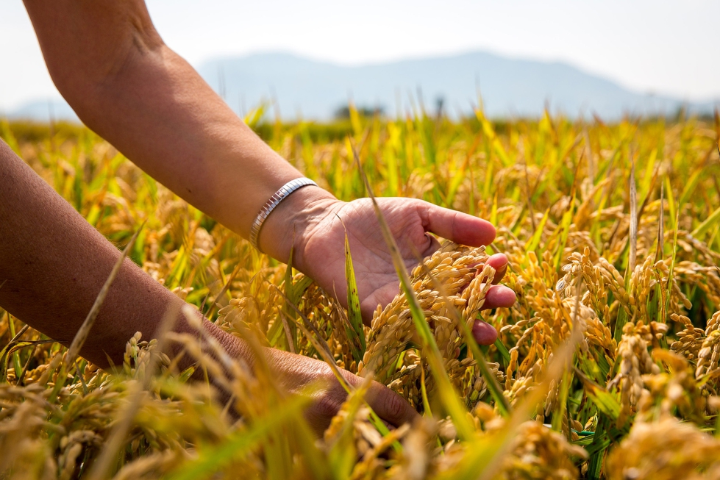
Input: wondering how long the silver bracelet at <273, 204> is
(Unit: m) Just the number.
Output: 0.066
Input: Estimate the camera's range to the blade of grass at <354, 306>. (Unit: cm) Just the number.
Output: 37.5
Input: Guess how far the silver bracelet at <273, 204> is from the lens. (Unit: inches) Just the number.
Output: 18.4
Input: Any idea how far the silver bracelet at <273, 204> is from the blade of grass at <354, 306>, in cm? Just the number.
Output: 13.1
